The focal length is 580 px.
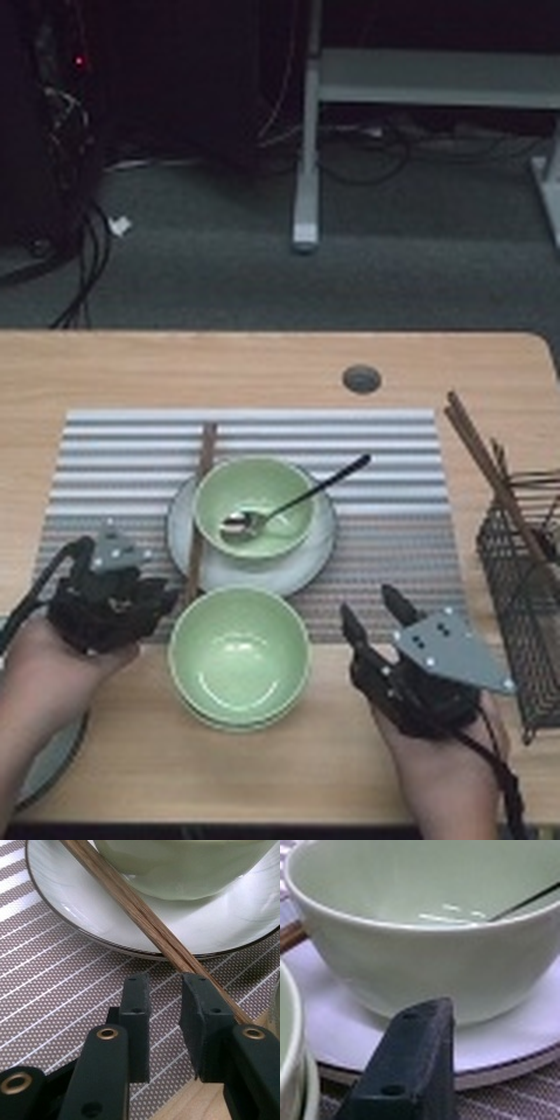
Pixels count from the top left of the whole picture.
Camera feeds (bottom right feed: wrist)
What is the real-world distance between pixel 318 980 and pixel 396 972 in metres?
0.09

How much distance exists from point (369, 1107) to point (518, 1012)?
19.6 cm

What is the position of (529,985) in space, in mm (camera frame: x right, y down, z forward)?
(44, 2, 230)

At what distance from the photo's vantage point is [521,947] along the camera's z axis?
0.671 feet

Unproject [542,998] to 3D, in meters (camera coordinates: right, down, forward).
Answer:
(0.058, 0.009, 0.269)

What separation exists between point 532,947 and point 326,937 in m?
0.07

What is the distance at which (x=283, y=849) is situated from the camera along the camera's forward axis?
45.7cm

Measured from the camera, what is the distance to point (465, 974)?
0.680 ft

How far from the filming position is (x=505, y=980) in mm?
215

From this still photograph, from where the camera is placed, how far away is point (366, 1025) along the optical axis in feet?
0.85

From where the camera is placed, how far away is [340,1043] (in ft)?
0.82

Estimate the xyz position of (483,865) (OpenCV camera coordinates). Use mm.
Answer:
(32, -56, 289)

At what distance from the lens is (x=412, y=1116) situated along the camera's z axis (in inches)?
2.83

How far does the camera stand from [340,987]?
0.29 meters

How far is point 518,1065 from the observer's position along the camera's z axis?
19.9cm
